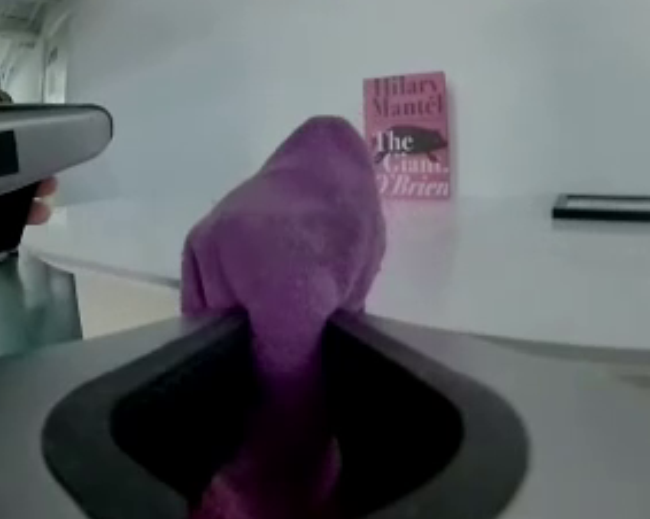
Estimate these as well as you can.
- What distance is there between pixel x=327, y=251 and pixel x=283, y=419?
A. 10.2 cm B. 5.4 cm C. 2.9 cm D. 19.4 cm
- B. 5.4 cm
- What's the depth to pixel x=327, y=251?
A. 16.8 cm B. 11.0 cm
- B. 11.0 cm
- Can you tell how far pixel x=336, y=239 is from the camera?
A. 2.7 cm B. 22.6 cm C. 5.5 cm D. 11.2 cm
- D. 11.2 cm
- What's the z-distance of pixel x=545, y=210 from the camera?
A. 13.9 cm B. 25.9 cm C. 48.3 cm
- C. 48.3 cm
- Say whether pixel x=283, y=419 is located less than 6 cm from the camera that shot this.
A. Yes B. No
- B. No
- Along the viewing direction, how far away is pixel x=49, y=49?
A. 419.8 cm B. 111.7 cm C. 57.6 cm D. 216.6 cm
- D. 216.6 cm
